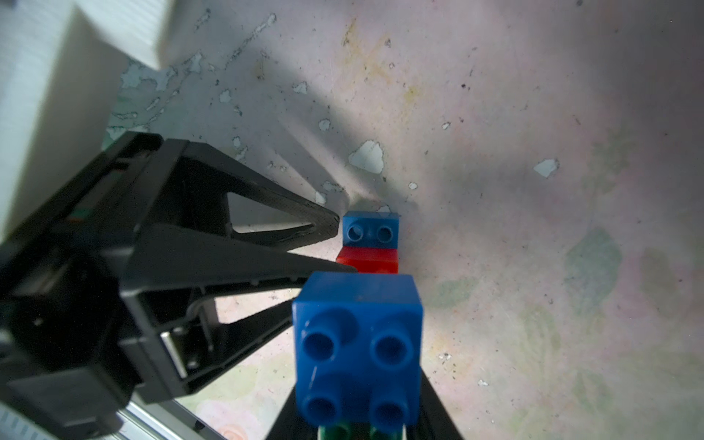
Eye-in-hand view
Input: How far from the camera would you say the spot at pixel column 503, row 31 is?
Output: 131 mm.
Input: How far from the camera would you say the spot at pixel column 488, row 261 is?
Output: 156 mm.
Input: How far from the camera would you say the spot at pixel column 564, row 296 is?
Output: 155 mm.
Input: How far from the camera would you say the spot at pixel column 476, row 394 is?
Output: 176 mm.
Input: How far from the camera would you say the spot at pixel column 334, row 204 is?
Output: 160 mm.
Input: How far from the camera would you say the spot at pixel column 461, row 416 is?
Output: 181 mm.
